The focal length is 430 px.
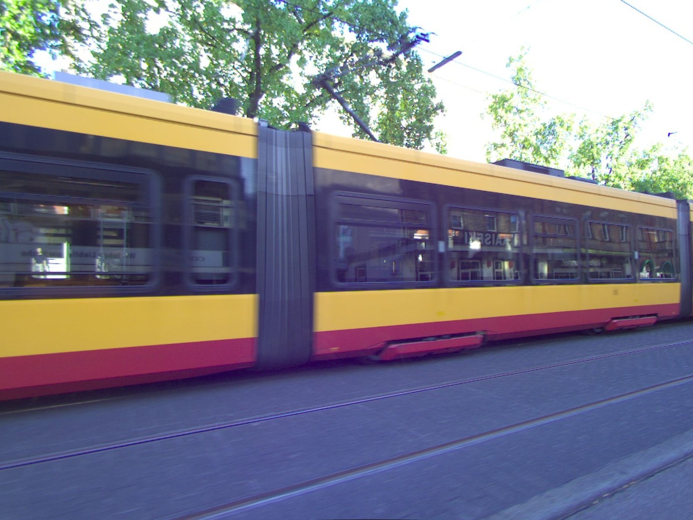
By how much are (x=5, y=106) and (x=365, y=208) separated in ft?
13.2

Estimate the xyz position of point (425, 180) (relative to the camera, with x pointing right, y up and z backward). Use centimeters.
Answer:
(126, 120, -665)

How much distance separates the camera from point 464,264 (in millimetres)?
7040

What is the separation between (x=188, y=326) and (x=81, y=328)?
986mm

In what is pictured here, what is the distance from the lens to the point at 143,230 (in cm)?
709

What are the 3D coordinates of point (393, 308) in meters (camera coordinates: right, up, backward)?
(0.70, -0.69, -6.28)

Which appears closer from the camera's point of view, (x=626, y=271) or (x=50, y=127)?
(x=50, y=127)

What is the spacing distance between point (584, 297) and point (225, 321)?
7280 millimetres

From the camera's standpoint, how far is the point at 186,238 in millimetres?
7048

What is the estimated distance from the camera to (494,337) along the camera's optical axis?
727cm

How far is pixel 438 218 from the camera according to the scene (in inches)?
389

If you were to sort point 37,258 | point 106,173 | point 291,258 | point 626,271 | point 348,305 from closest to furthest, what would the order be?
point 37,258 → point 106,173 → point 291,258 → point 348,305 → point 626,271

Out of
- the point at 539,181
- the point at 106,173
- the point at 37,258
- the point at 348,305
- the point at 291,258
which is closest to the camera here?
the point at 37,258

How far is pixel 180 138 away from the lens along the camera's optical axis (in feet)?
16.2

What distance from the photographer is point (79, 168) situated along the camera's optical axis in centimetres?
447

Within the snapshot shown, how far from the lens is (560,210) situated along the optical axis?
8329mm

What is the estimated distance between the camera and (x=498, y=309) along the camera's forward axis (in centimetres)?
737

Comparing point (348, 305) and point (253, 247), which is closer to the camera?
point (253, 247)

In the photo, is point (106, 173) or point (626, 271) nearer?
point (106, 173)

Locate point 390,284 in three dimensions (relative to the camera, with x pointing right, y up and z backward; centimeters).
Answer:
(65, -34, -619)

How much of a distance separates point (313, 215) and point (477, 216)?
5742 millimetres

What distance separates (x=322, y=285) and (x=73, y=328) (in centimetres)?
278

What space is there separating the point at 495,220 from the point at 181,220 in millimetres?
7308
